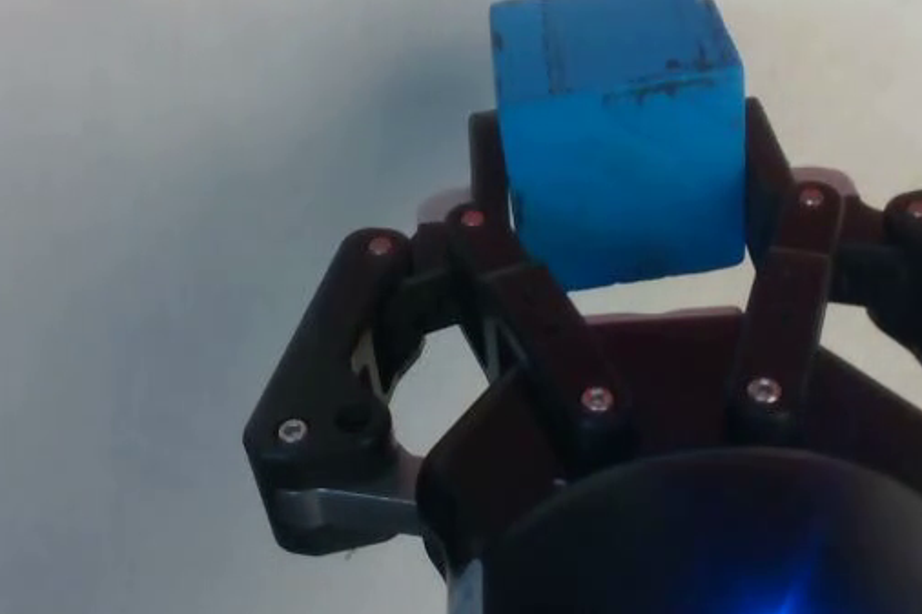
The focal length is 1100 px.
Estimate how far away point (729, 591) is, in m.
0.10
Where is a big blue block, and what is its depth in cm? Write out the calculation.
Position in the image: (653, 157)
Endpoints: (506, 151), (741, 114)
Apparent span = √((741 − 506)² + (151 − 114)²) = 238 px
Actual span ≈ 4.1 cm
Depth = focal length × actual span / apparent span = 1100 × 4.1 / 238 = 18.9 cm
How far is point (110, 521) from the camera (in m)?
0.42
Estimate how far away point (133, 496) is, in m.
0.41
